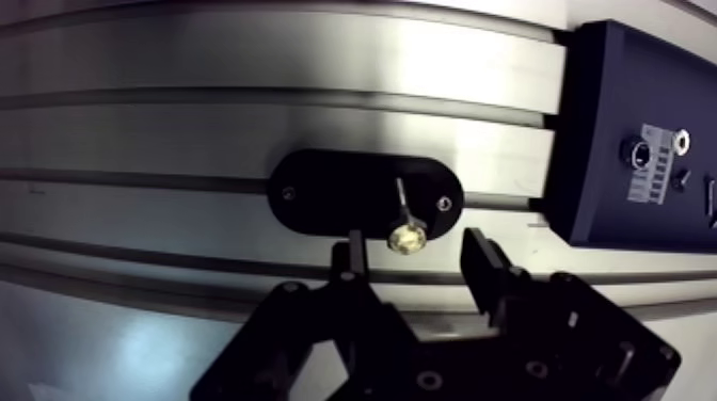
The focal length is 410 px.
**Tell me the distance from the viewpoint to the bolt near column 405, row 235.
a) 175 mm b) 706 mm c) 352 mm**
a)

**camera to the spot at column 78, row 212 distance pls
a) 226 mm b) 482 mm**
a)

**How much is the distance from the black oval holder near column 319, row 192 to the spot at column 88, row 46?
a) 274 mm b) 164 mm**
b)

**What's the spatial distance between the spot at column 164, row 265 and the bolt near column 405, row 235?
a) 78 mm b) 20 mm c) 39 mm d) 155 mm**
d)

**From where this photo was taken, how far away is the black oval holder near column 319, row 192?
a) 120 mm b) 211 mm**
b)

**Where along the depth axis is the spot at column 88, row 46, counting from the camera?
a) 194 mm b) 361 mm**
a)

